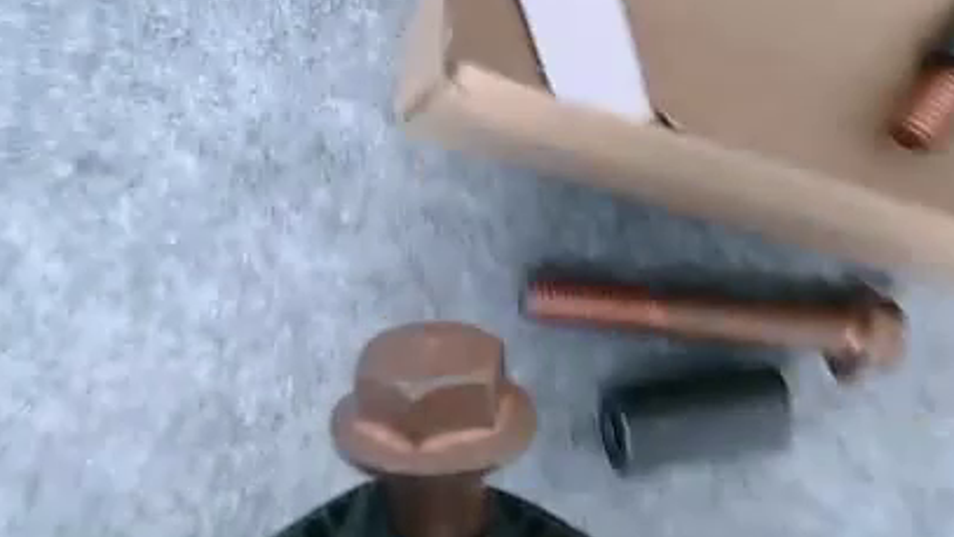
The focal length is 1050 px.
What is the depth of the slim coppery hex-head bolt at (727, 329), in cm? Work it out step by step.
True size ~ 7.0 cm
Edges: (543, 322), (904, 336)
Size in the image = sqrt((904 - 543)**2 + (336 - 322)**2) = 361 px
Depth = focal length * true size / size in the image = 1050 * 7.0 / 361 = 20.4 cm
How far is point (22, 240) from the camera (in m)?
0.190
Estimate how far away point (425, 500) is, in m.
0.123
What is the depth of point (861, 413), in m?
0.225
